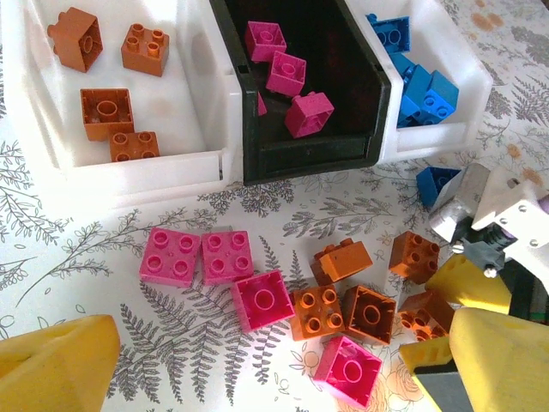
How far forward, along the gripper's axis, is the trays at [309, 159] from the tips of the jaws? A rough figure will do.
Answer:
Approx. 0.18 meters
My fingers vs the black tray at [343, 51]: how far apart, left to right? A rough figure will do.
Answer:
0.05 meters right
How far forward is the black tray at [343, 51], measured from the fingertips along where the gripper points? A rough figure will do.
Answer:
Approx. 0.24 meters
How much lateral travel brings the tool tip in line with the trays at [309, 159]? A rough figure will do.
Answer:
0.02 meters right
Gripper frame: the black tray at [343, 51]'s up/down offset from the tool axis? A rough figure will do.
Answer:
0.07 meters up
